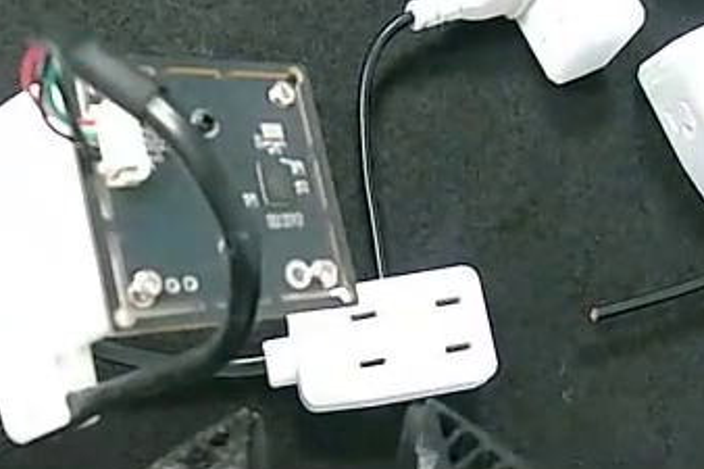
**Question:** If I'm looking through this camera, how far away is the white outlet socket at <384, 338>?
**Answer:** 0.236 meters.

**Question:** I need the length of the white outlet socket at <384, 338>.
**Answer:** 0.057 meters.

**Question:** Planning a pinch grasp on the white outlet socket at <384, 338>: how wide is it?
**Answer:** 0.031 meters.

